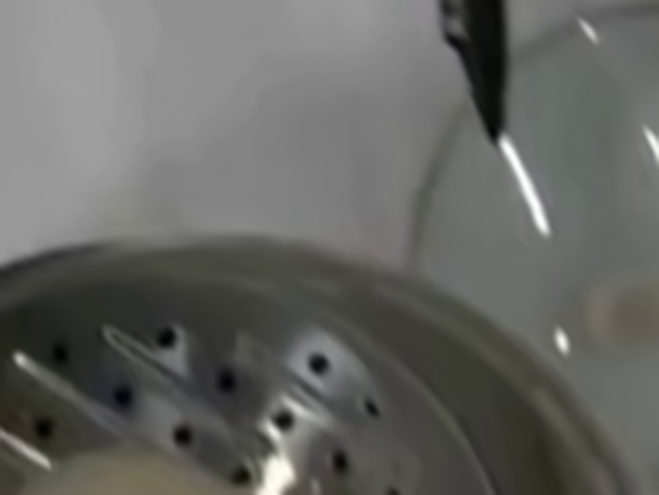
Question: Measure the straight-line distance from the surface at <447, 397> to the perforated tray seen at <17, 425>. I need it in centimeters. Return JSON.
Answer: {"value_cm": 13.6}

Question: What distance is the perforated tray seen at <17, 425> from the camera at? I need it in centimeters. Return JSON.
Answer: {"value_cm": 30.1}

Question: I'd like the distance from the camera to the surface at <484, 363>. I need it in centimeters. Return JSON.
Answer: {"value_cm": 30.1}

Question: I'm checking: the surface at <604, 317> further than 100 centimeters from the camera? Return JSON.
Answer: {"value": false}

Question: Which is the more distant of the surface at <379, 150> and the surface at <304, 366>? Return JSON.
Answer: {"value": "surface at <379, 150>"}

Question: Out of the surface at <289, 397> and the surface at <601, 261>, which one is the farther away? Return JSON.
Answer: {"value": "surface at <601, 261>"}

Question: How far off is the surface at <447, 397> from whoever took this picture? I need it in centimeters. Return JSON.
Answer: {"value_cm": 33.3}

